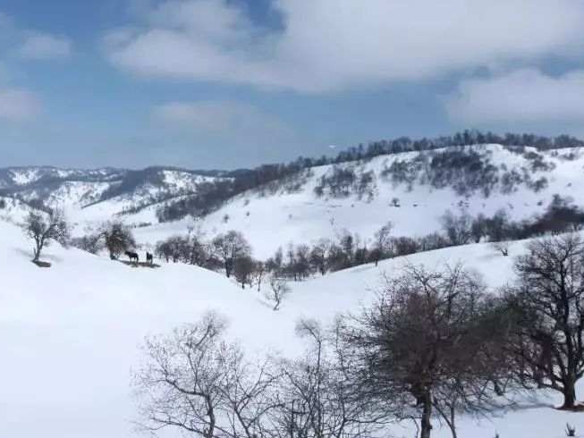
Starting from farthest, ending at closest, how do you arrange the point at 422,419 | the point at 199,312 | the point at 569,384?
1. the point at 199,312
2. the point at 569,384
3. the point at 422,419

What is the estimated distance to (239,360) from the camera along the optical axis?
21.8 metres

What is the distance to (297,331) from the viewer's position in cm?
5080

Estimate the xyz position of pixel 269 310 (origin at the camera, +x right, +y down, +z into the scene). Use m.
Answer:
(-2.71, 10.42, 57.11)

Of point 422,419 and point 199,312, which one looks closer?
point 422,419

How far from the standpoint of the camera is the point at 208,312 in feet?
147

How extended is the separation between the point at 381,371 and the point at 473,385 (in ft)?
14.7

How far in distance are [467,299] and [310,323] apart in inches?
1062

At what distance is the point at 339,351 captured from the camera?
778 inches

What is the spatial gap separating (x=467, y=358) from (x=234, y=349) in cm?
1575

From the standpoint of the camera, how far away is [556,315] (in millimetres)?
25979

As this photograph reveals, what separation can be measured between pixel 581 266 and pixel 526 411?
9470mm

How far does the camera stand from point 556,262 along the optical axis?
26.5 meters

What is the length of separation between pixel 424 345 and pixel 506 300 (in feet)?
54.4

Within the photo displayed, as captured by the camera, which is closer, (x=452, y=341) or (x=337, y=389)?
(x=337, y=389)

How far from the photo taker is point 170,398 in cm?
2086

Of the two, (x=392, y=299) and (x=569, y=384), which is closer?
(x=392, y=299)

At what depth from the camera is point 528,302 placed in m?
28.0

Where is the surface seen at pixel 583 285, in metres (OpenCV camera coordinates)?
(15.43, 3.50, 27.64)

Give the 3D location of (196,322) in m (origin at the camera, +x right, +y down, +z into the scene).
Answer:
(-8.48, 9.01, 43.39)

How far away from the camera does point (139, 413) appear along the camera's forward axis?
2370 cm

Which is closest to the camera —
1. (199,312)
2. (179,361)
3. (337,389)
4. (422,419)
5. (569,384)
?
(337,389)

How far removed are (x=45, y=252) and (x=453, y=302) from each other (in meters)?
42.3
